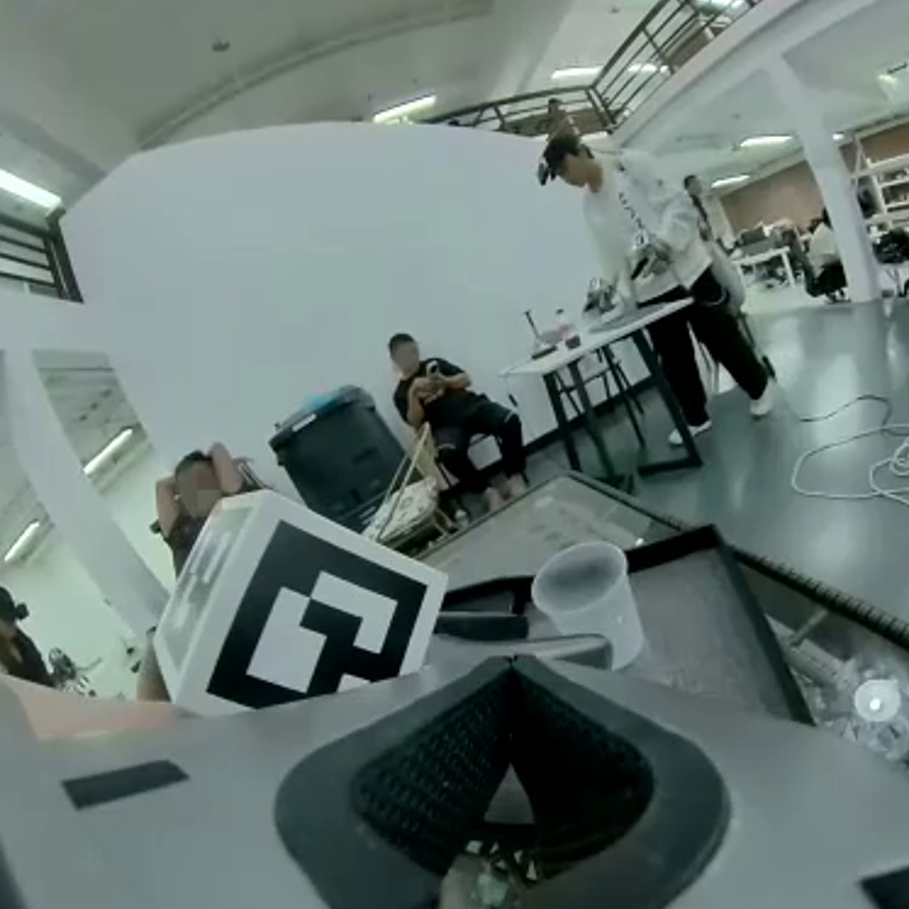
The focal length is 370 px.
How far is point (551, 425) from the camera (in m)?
2.814
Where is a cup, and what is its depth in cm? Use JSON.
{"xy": [581, 590], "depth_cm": 26.9}
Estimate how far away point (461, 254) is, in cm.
235.0
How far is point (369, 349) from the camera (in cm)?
230.8
